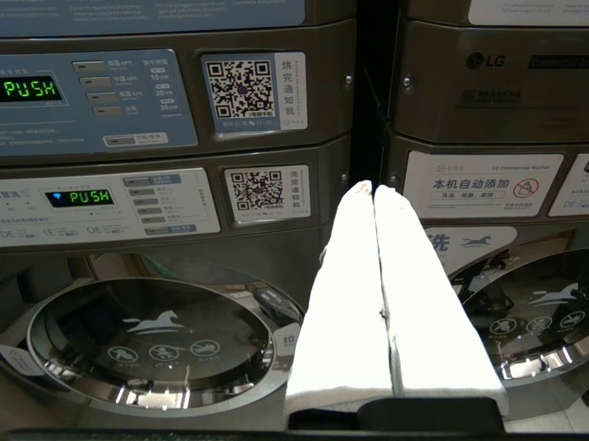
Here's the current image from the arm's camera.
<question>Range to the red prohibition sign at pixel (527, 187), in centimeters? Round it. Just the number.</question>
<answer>54</answer>
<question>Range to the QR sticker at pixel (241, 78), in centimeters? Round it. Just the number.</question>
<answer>40</answer>
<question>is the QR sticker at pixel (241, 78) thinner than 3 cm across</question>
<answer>Nope</answer>
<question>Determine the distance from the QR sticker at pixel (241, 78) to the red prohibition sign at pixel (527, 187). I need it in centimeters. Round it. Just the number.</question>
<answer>39</answer>
